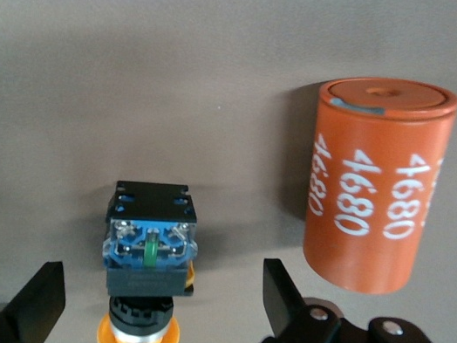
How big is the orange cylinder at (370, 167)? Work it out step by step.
Actual size ≈ 8.7 cm
Opposite edges: (341, 286), (393, 79)
Size in the image = √((393 - 341)² + (286 - 79)²) = 213 px
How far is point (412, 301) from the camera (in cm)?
20.9
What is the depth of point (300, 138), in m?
0.152
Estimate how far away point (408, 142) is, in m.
0.110
